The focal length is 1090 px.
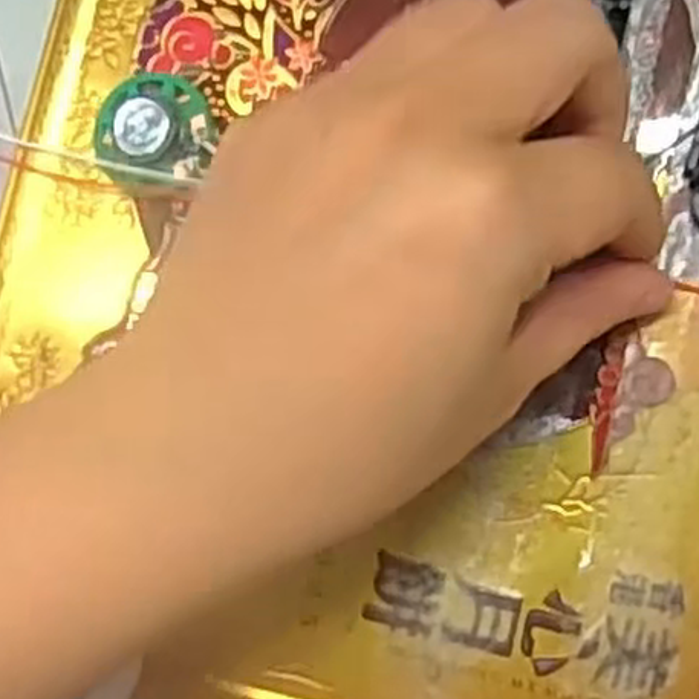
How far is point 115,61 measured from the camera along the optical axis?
0.259 meters

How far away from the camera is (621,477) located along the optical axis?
230mm

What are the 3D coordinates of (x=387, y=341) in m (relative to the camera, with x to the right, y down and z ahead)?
(0.006, -0.001, 0.171)

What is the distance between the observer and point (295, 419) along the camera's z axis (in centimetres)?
17.6

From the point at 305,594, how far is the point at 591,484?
0.067 metres

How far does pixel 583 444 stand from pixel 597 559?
0.024 m

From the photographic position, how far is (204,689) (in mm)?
245

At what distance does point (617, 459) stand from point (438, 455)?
6.1cm

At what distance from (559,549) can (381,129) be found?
104 mm

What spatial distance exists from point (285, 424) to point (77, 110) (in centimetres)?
11.9

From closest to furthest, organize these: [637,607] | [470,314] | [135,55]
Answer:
[470,314], [637,607], [135,55]

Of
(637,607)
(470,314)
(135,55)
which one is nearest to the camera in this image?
(470,314)

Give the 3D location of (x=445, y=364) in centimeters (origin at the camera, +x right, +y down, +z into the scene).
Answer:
(1.5, 0.2, 17.3)

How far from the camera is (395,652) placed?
23.8 cm

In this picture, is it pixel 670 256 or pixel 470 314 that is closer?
pixel 470 314

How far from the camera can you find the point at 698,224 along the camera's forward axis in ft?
0.755

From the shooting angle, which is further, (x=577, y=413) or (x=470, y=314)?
(x=577, y=413)

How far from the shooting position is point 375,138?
0.176 m

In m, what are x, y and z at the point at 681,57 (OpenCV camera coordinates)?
(0.073, -0.065, 0.233)

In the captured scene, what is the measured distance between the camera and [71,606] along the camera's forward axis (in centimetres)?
18.8

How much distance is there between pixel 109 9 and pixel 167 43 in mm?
17

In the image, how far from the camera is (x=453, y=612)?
0.772 ft
